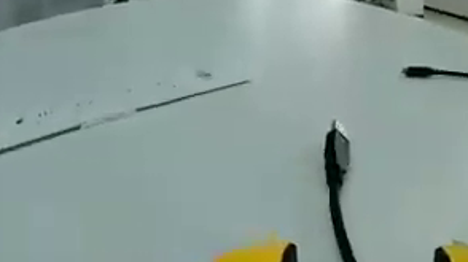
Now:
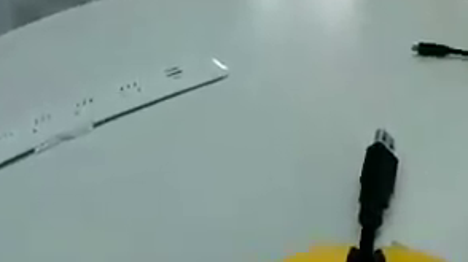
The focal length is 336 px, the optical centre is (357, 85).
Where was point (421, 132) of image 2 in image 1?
[408, 130]
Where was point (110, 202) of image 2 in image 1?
[161, 168]
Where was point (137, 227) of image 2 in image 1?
[188, 186]
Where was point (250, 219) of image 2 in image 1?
[281, 181]
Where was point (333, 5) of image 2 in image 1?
[335, 28]
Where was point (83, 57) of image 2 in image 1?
[110, 55]
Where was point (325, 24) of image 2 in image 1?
[329, 44]
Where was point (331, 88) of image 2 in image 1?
[338, 94]
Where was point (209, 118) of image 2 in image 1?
[239, 111]
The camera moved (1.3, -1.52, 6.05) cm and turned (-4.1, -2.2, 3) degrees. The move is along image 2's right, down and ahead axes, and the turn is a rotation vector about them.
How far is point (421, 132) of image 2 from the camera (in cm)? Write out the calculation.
In image 1: (408, 130)
Lens distortion: small
Without the rotation = (408, 130) rotated by (4.1, 2.2, -3) degrees = (423, 103)
Disparity in y = 103 - 132 = -29 px
Pixels from centre = 103 - 85 = 18 px
Depth = (focal length * move down - pixels from centre * move ahead) / disparity = (336 * (-1.52) - 18 * 6.05) / (-29) = (-510.72 - 108.9) / (-29) = -619.62 / (-29) = 21.4 cm
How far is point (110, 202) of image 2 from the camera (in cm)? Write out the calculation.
In image 1: (161, 168)
Lens distortion: too large to triangulate
Depth ≈ 13.3 cm
